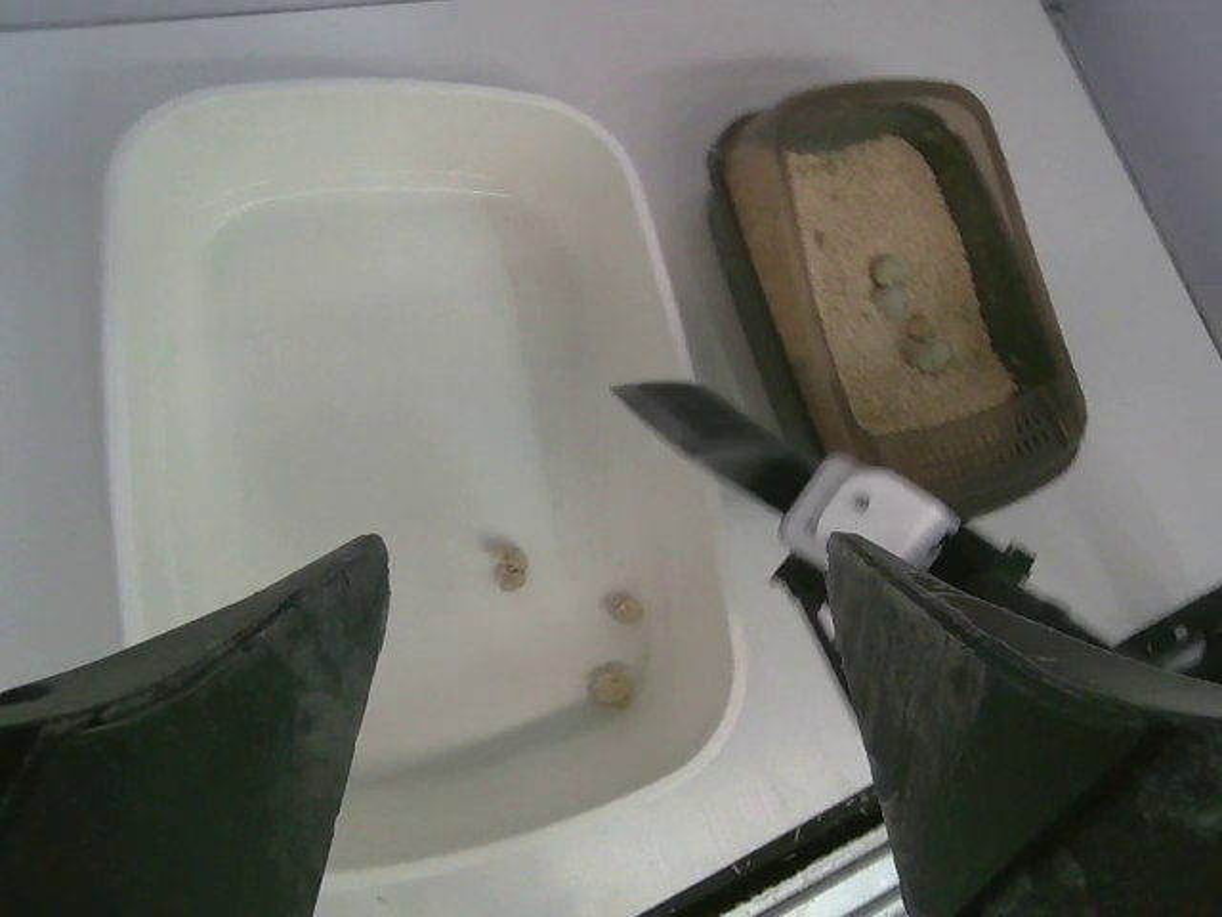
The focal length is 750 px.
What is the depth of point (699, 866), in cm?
50.1
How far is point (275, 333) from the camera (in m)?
0.51
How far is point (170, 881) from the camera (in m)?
0.08
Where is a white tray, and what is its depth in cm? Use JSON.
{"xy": [153, 230], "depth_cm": 46.4}
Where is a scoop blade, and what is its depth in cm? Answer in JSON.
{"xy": [711, 436], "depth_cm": 32.9}
